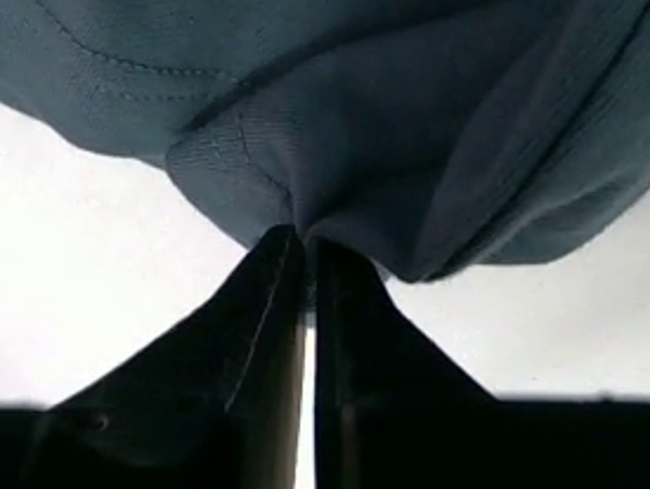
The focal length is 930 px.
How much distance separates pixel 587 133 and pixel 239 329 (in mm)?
51

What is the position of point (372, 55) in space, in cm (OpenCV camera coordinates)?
(0.7, -2.8, 13.5)

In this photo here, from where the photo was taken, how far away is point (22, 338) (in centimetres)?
24.1

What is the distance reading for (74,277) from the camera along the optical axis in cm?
21.0

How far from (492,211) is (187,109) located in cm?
5.4

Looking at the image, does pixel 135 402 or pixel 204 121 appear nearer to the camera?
pixel 135 402

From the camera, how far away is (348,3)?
130 mm

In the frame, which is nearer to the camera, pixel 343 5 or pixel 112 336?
pixel 343 5

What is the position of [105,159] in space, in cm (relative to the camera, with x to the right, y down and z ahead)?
(-4.1, -1.6, 17.3)

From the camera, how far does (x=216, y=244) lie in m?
0.188

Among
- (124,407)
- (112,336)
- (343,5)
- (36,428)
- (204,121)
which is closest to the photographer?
(36,428)

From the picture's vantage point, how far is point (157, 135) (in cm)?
15.8

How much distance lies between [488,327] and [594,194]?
61mm

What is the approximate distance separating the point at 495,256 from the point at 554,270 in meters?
0.013

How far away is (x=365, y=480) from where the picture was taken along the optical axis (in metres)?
0.034

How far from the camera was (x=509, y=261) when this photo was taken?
0.169 metres

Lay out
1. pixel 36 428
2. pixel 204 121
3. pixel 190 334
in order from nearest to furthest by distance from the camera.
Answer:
pixel 36 428
pixel 190 334
pixel 204 121

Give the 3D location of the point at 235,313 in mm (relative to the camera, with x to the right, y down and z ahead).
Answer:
(-10, 8, 107)

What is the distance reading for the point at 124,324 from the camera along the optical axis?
0.223 m

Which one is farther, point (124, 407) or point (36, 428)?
point (124, 407)

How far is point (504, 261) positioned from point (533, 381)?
4.8 cm

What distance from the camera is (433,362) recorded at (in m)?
0.092

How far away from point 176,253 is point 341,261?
0.075 meters
